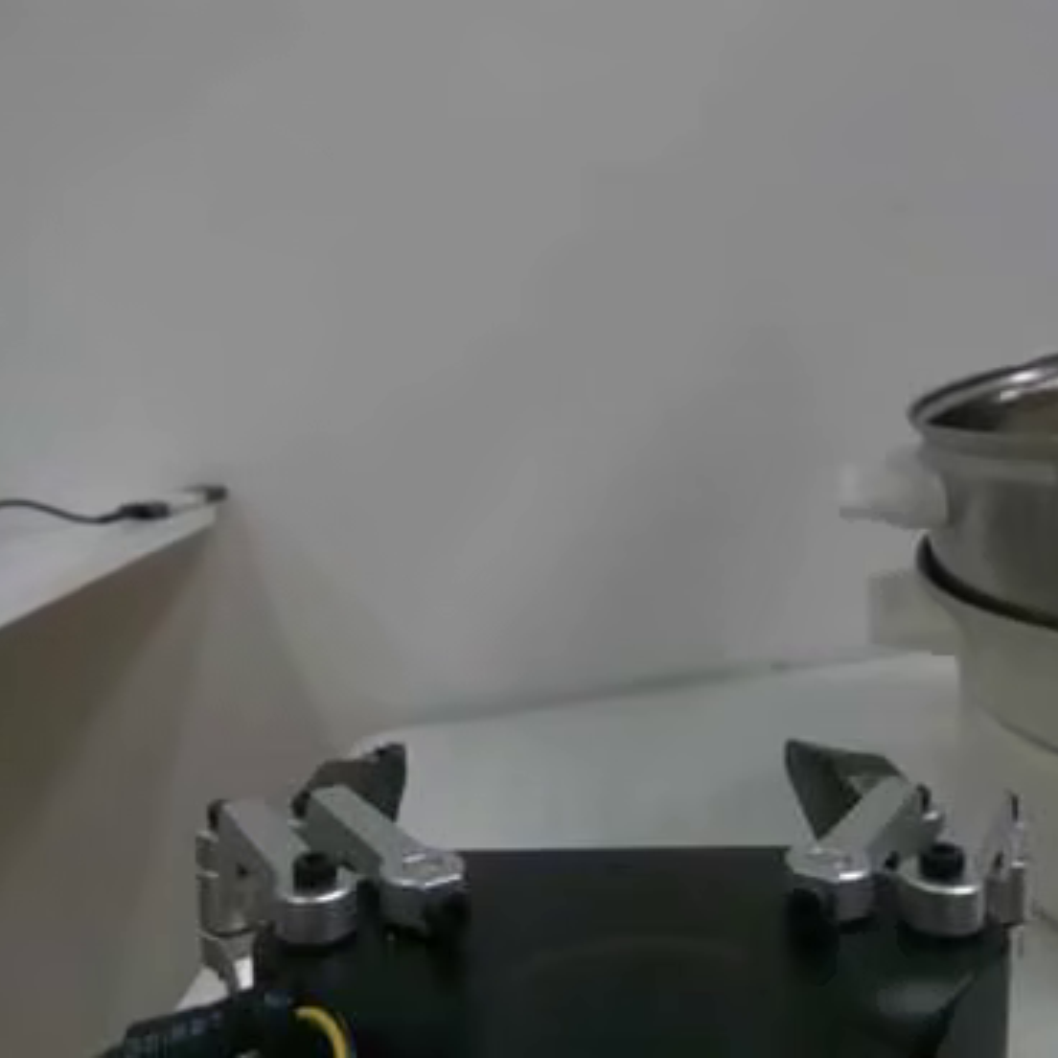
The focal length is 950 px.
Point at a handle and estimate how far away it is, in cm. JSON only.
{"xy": [895, 493], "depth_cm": 41.6}
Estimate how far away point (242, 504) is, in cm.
77.6
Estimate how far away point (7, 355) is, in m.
0.773
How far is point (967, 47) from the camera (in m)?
0.626
